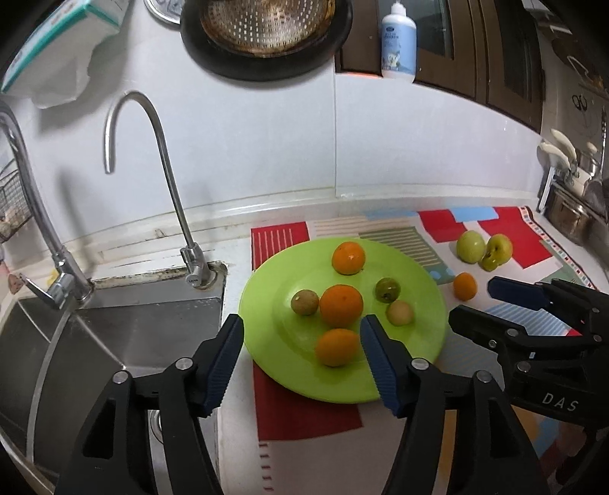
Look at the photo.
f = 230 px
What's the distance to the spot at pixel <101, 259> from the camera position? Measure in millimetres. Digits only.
341
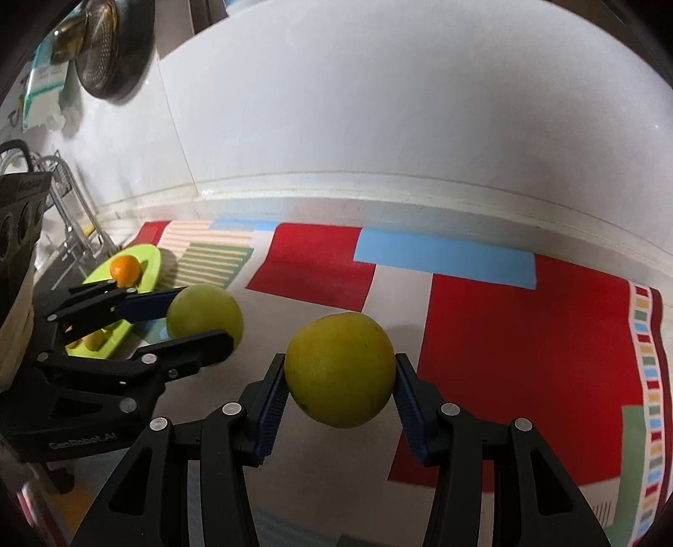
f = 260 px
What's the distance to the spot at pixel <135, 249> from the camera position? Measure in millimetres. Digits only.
275
